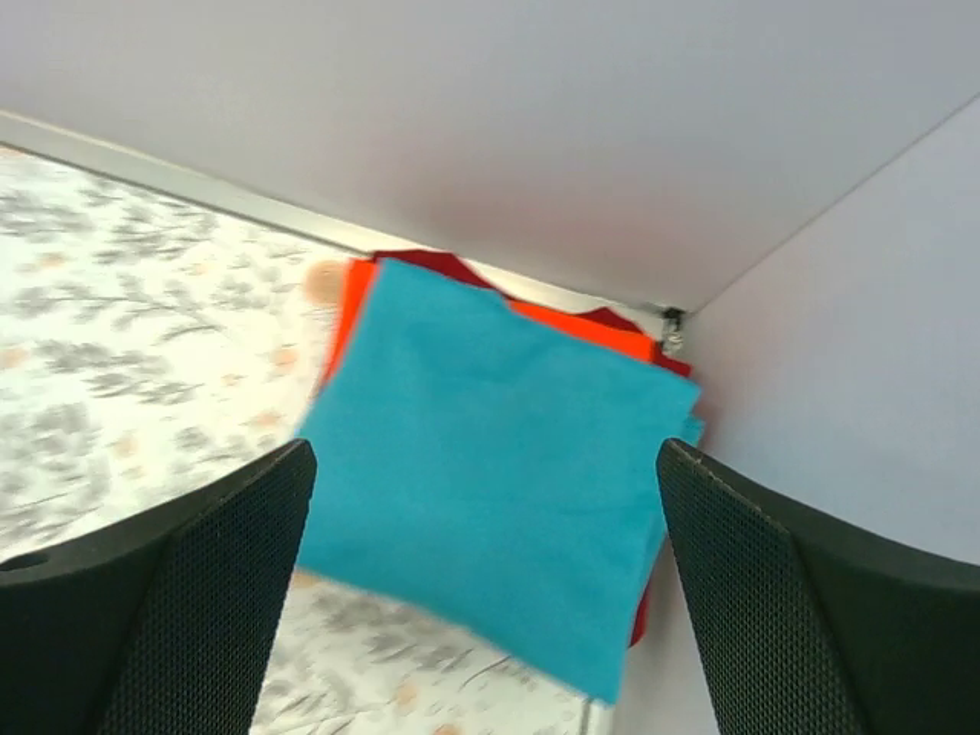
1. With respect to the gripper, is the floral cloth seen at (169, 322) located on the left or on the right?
Left, as far as I can tell.
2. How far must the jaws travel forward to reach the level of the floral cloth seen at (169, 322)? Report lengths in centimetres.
21.8 centimetres in the pointing direction.
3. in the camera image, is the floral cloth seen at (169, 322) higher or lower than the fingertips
In the camera image, the floral cloth seen at (169, 322) appears higher than the fingertips.
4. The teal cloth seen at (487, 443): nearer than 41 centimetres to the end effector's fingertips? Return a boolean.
True
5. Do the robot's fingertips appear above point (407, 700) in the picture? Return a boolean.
True.
